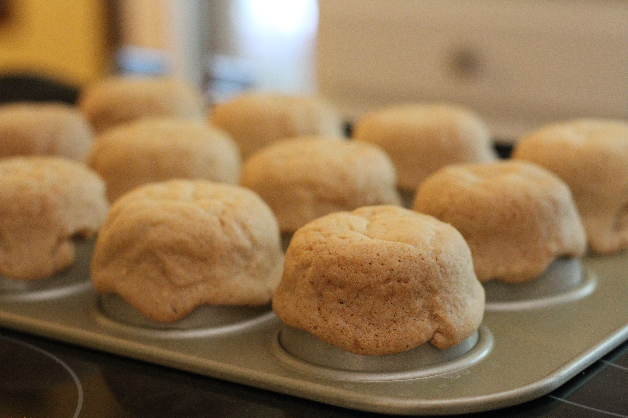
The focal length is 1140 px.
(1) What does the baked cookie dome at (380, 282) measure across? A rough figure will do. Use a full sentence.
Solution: The width of the baked cookie dome at (380, 282) is 7 cm.
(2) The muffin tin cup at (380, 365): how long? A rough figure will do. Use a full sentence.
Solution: The span of the muffin tin cup at (380, 365) along its longest direction is 7 cm.
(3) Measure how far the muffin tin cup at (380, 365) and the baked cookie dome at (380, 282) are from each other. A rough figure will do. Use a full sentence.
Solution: The estimated distance from the baked cookie dome at (380, 282) to the muffin tin cup at (380, 365) is 3 cm.
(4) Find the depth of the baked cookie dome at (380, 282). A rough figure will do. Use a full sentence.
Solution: The distance from the camera to the baked cookie dome at (380, 282) is 37 cm.
